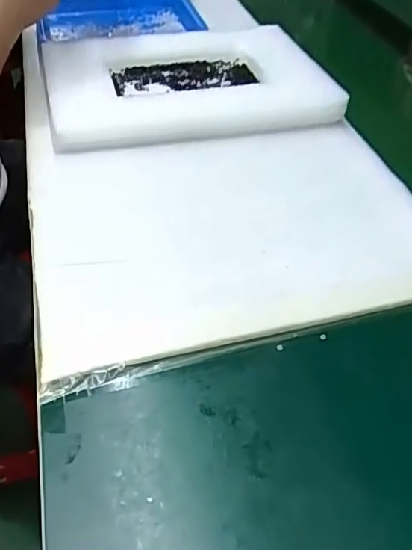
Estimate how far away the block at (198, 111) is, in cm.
58.6
